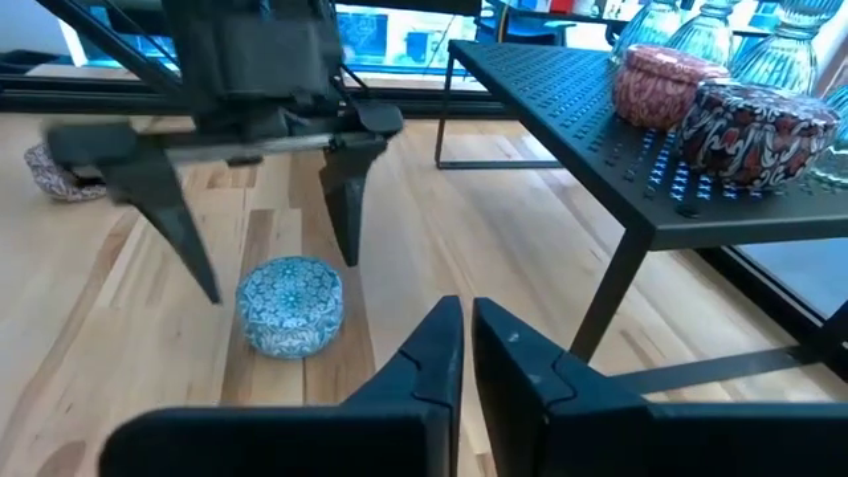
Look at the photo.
width across the blue patterned candle holder near column 289, row 290: 5.9 cm
